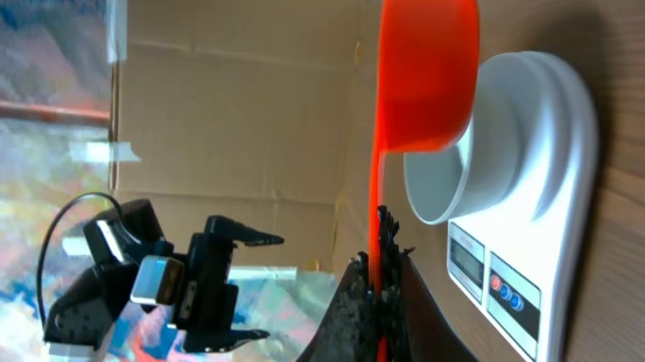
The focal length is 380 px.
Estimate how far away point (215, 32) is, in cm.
97.6
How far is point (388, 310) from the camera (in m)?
0.070
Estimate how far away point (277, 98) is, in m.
1.034
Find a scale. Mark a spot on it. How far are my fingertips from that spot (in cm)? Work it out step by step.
Where the fingertips would meet: at (368, 289), depth ~ 9.5 cm
Scale: at (514, 241), depth ~ 28.0 cm
Forward = object depth - fingertip depth = 28.0 - 9.5 = 18.5 cm
Right of the fingertips ~ 10.8 cm
Down from the fingertips ~ 3.3 cm
Straight-line distance = sqrt(forward**2 + right**2 + down**2) = sqrt(18.5**2 + 10.8**2 + 3.3**2) = 21.7 cm
